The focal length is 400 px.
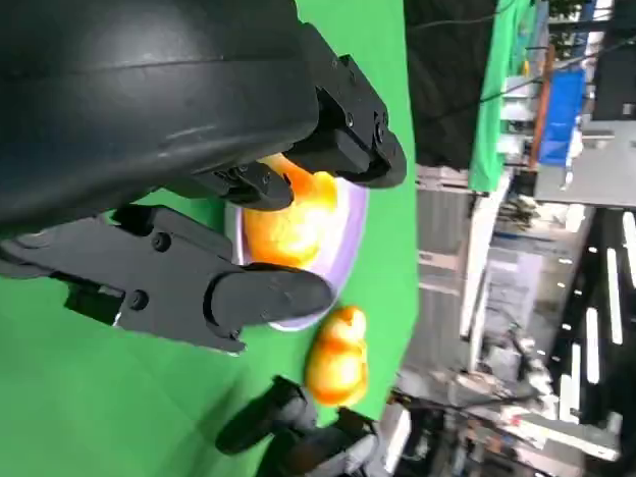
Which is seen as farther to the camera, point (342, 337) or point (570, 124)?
point (570, 124)

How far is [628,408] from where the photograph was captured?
3934 mm

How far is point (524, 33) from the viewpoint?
3.530 ft

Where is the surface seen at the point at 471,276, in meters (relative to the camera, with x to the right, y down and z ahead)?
(0.547, 0.137, 1.420)

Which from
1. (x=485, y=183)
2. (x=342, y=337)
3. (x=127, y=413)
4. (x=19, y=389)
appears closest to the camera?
(x=19, y=389)

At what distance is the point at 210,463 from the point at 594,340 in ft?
18.507

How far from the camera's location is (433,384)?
8.607 ft

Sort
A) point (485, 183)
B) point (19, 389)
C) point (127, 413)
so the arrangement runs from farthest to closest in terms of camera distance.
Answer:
point (485, 183) → point (127, 413) → point (19, 389)

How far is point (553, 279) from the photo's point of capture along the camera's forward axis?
18.210 ft

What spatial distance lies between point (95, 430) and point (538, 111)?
45.65 inches

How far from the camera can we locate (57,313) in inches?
6.37

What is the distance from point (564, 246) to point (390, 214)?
19.748 feet

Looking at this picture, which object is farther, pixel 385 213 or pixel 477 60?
pixel 477 60

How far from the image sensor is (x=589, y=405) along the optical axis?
14.261 feet

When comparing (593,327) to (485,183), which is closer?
(485,183)

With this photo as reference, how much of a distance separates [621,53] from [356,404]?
242.5cm

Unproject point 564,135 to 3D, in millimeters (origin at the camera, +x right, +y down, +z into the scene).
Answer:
(640, -270, 1023)

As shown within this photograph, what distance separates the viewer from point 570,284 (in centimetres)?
541.3

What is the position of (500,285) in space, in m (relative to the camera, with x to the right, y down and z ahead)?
(2.738, 0.714, 5.930)

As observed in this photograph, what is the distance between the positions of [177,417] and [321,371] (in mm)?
173

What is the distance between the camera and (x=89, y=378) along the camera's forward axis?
0.585 feet

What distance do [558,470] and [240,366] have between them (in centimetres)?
517.1

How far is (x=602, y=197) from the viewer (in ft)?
4.104
